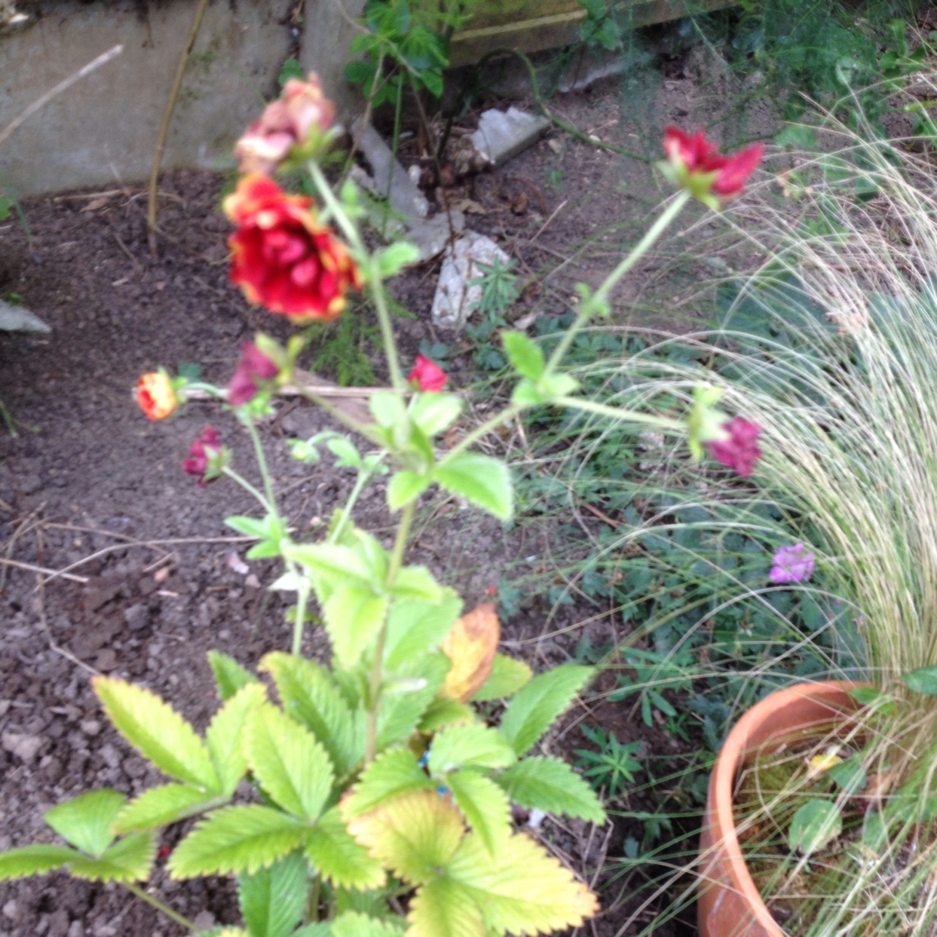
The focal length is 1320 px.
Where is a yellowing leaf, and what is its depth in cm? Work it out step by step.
Pixel: (409, 833)
Opposite edges: (348, 829), (461, 835)
Span in pixels = √((461 - 348)² + (835 - 829)²) = 113 px
Real span ≈ 4.9 cm
Distance = focal length × real span / span in pixels = 1320 × 4.9 / 113 = 57.2 cm
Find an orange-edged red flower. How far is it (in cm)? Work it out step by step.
Pixel: (285, 252)
Opposite edges: (237, 186), (335, 316)
Span in pixels = √((335 - 237)² + (316 - 186)²) = 163 px
Real span ≈ 5.2 cm
Distance = focal length × real span / span in pixels = 1320 × 5.2 / 163 = 42.1 cm
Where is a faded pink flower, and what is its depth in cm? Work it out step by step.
Pixel: (285, 126)
Opposite edges: (240, 168), (323, 91)
Span in pixels = √((323 - 240)² + (168 - 91)²) = 113 px
Real span ≈ 3.8 cm
Distance = focal length × real span / span in pixels = 1320 × 3.8 / 113 = 44.4 cm
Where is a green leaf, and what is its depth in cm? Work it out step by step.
Pixel: (236, 841)
Opposite edges: (168, 860), (305, 824)
Span in pixels = √((305 - 168)² + (860 - 824)²) = 142 px
Real span ≈ 6.1 cm
Distance = focal length × real span / span in pixels = 1320 × 6.1 / 142 = 56.7 cm
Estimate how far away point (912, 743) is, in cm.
70.6
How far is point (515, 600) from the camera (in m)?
0.870
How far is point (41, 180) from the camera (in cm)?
108.1
